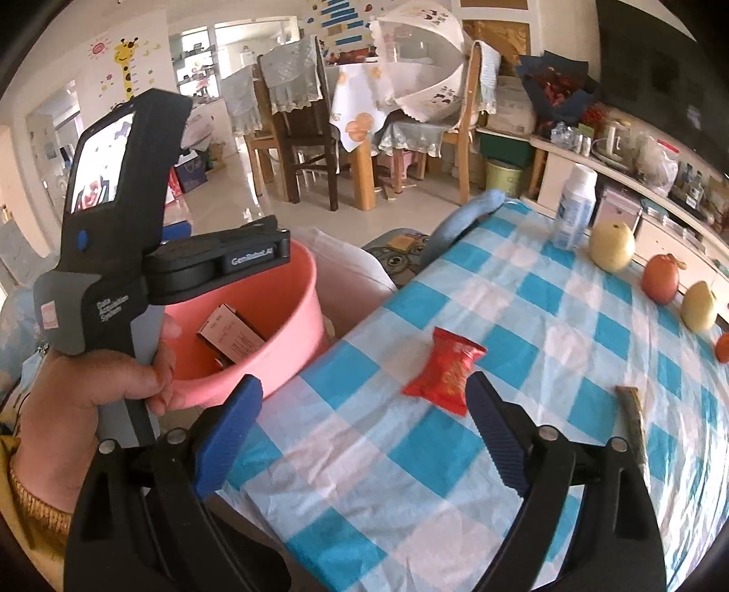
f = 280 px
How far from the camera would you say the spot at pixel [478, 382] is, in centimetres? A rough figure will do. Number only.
10
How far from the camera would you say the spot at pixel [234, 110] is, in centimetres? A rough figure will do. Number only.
128
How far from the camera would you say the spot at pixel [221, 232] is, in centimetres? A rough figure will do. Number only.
13
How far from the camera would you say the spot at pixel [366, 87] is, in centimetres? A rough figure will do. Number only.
98
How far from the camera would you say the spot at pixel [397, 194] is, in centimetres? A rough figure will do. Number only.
155
